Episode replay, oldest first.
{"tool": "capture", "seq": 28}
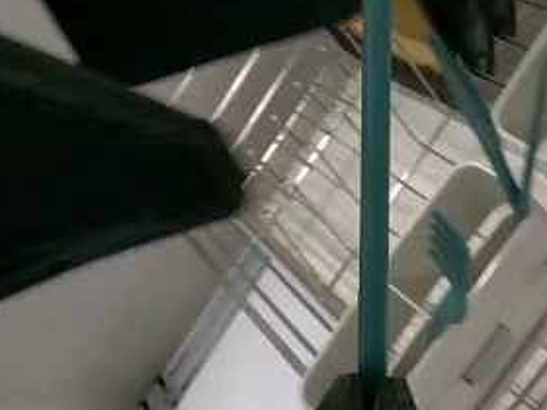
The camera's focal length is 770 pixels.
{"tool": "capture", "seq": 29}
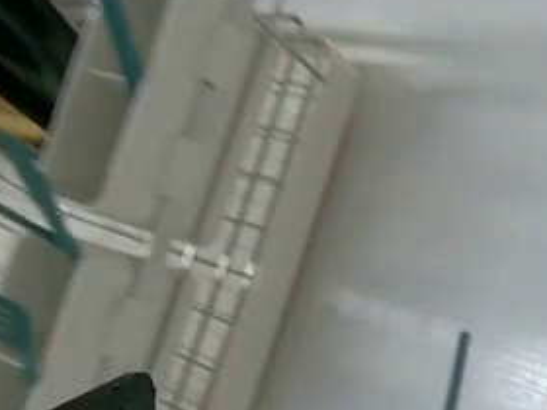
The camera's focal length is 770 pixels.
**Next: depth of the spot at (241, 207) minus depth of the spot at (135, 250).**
The range offset of the spot at (241, 207) beyond the spot at (135, 250) is 2.4 inches.

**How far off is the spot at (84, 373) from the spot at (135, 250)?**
Measured point to point, the spot at (135, 250) and the spot at (84, 373) are 2.5 inches apart.

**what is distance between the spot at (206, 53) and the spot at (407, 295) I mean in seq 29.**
The straight-line distance between the spot at (206, 53) and the spot at (407, 295) is 6.9 inches.

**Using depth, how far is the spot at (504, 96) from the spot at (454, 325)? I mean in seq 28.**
The vector from the spot at (504, 96) to the spot at (454, 325) has a length of 3.8 inches.

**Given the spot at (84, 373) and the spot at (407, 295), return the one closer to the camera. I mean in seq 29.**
Looking at the spot at (84, 373) and the spot at (407, 295), the camera sits closer to the spot at (84, 373).

